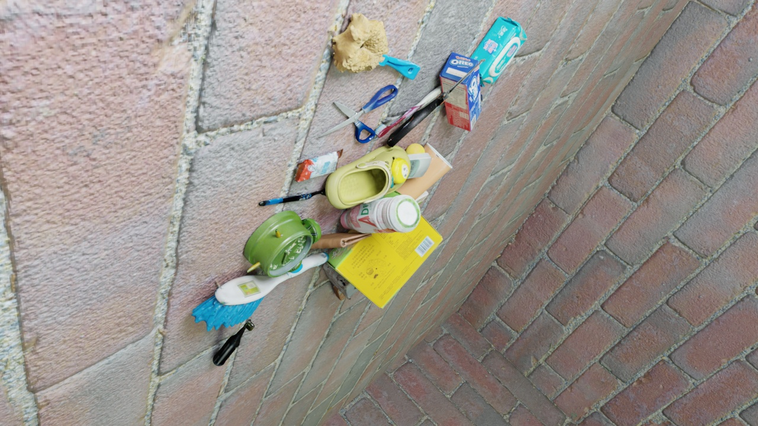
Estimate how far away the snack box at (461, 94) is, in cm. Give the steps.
Edge pixels: (458, 53), (462, 129)
Physical span across the line of sight ≈ 14.7 cm
Apparent span = √((462 - 458)² + (129 - 53)²) = 76 px
Focal length ≈ 540 px
Depth = focal length · physical span / apparent span = 540 · 14.7 / 76 = 104.4 cm
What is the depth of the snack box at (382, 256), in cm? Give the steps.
Edge pixels: (329, 280), (442, 237)
Physical span across the line of sight ≈ 26.1 cm
Apparent span = √((442 - 329)² + (280 - 237)²) = 121 px
Depth = focal length · physical span / apparent span = 540 · 26.1 / 121 = 116.5 cm
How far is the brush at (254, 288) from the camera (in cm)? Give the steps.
Edge pixels: (207, 330), (312, 254)
Physical span across the line of sight ≈ 24.2 cm
Apparent span = √((312 - 207)² + (330 - 254)²) = 130 px
Depth = focal length · physical span / apparent span = 540 · 24.2 / 130 = 100.5 cm
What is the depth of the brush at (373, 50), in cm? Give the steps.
Edge pixels: (333, 57), (420, 67)
Physical span across the line of sight ≈ 12.8 cm
Apparent span = √((420 - 333)² + (67 - 57)²) = 88 px
Depth = focal length · physical span / apparent span = 540 · 12.8 / 88 = 78.5 cm
